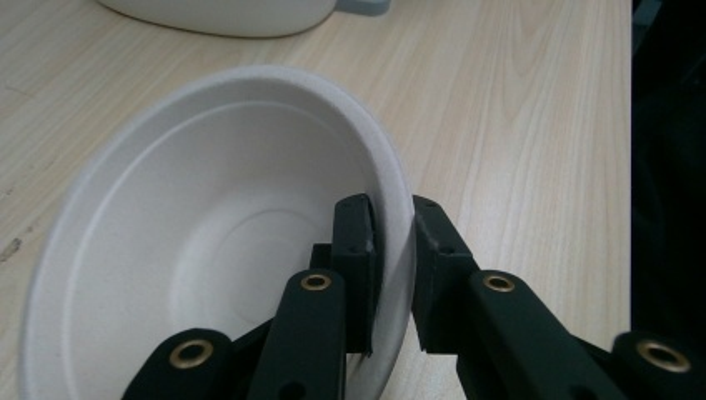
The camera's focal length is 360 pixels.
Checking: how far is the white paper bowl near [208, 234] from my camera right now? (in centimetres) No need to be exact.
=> approximately 16 centimetres
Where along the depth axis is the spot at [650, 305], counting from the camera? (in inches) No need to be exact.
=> approximately 9 inches
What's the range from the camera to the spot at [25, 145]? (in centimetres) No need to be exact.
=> approximately 18 centimetres
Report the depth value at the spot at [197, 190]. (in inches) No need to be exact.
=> approximately 6 inches
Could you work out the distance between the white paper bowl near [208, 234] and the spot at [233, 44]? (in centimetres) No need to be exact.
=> approximately 13 centimetres
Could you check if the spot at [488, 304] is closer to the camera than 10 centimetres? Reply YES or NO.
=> YES
